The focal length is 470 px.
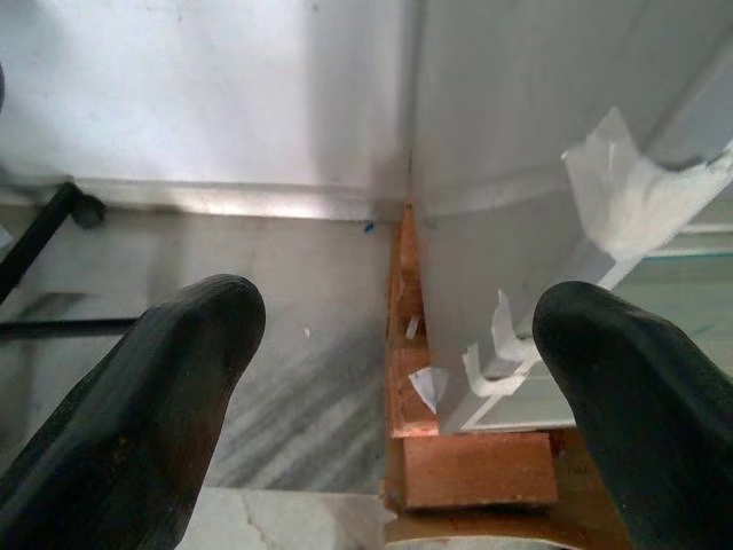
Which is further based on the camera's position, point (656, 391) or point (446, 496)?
point (446, 496)

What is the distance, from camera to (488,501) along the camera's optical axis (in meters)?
0.62

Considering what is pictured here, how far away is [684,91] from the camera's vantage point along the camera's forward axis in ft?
0.36

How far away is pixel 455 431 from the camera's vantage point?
0.50 m

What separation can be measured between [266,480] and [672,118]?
71.9cm

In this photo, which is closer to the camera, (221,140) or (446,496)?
(446,496)

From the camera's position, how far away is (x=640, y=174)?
0.420 feet

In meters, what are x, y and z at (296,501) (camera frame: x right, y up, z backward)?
(-0.109, -0.335, -0.686)

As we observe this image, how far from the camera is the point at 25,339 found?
2.427ft

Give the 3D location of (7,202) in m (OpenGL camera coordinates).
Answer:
(-0.701, 0.140, -0.895)

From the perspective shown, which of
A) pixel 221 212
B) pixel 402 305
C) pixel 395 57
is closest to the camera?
pixel 395 57

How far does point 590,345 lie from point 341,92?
62.6cm

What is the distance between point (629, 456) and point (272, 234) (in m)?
0.85

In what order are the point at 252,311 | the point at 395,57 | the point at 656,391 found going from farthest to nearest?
1. the point at 395,57
2. the point at 252,311
3. the point at 656,391

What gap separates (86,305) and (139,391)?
2.953ft

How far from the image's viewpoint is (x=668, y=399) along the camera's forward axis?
6.3 centimetres

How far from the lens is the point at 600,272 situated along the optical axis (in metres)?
0.16

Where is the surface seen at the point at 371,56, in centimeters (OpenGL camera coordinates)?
(0.2, 27.9, -59.4)

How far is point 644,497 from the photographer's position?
0.226 feet

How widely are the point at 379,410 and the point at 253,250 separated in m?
0.37

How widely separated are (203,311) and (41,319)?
92.2 cm

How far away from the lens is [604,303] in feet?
0.28
